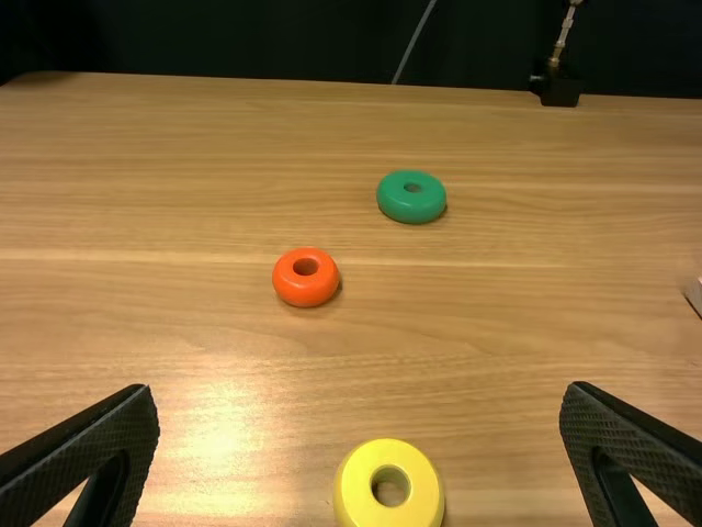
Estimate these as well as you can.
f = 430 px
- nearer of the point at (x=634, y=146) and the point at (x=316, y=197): the point at (x=316, y=197)
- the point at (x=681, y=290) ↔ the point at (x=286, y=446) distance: 296 mm
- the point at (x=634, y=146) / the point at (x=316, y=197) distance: 369 mm
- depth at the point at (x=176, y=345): 251 mm
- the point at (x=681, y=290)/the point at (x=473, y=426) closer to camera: the point at (x=473, y=426)
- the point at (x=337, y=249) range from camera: 322 mm
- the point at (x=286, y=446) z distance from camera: 210 mm
